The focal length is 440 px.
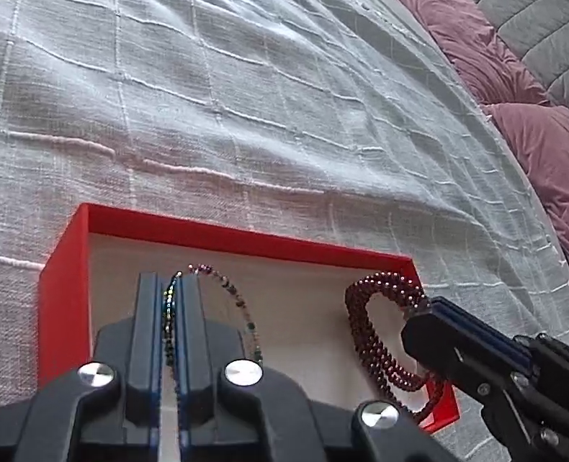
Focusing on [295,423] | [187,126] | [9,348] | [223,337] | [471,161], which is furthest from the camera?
[471,161]

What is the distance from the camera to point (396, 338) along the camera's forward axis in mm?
215

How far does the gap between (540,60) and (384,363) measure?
1362 millimetres

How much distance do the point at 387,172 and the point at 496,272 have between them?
20.7cm

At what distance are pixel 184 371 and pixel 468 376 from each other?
0.105 meters

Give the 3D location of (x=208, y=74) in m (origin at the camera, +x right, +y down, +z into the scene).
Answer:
(-0.052, -0.113, 0.303)

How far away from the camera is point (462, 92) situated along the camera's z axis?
0.876m

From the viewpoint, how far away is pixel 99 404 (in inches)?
2.77

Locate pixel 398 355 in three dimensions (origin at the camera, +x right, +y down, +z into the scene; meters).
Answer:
(0.058, 0.061, 0.208)

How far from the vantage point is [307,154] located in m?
0.330

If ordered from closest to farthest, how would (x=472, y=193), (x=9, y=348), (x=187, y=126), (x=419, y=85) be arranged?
(x=9, y=348) < (x=187, y=126) < (x=472, y=193) < (x=419, y=85)

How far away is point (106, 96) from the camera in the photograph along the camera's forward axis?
0.227 m

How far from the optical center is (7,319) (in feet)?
0.458

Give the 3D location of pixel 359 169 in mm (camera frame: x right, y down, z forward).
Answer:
(64, -49, 366)

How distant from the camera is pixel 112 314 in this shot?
12.9 cm

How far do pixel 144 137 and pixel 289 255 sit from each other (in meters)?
0.106

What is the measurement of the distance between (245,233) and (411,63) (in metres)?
0.661

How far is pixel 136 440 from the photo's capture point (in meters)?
0.066

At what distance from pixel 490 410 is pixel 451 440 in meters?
0.174

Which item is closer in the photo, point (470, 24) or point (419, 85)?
point (419, 85)

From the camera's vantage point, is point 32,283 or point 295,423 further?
point 32,283

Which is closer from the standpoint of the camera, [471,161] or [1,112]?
[1,112]

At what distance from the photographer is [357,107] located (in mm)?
431
